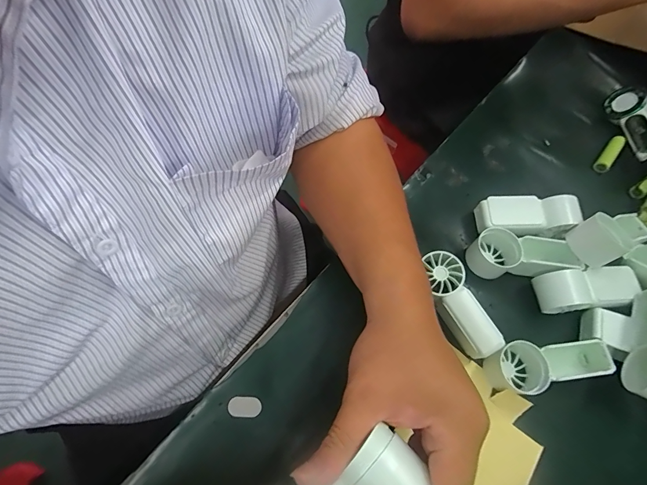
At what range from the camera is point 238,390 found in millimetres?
294

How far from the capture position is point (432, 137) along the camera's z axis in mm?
602

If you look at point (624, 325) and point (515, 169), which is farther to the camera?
point (515, 169)

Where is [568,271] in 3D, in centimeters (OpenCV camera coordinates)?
(21.0, 2.5, 31.8)

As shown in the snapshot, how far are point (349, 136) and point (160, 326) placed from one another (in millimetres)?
213

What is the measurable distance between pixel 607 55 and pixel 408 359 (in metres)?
0.52

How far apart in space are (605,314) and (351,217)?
0.24 m

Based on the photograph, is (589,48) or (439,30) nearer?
(439,30)

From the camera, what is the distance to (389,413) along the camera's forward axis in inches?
7.82

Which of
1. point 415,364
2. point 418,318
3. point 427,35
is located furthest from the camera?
point 427,35

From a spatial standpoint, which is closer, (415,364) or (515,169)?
(415,364)

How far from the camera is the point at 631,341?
1.002 ft

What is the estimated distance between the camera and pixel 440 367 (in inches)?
8.18

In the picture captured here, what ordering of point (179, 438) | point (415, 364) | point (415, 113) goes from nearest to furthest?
point (415, 364) → point (179, 438) → point (415, 113)

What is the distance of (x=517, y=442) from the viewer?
11.61 inches

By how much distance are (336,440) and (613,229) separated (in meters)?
0.31

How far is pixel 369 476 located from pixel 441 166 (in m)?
0.31

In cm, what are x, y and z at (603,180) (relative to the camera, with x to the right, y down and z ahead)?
(30.8, -6.9, 40.8)

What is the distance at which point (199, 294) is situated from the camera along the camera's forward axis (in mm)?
277

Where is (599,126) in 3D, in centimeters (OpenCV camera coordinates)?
(32.7, -13.8, 44.0)

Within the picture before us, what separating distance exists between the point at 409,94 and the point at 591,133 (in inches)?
10.36

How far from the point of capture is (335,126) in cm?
29.9

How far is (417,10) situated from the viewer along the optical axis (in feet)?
1.38
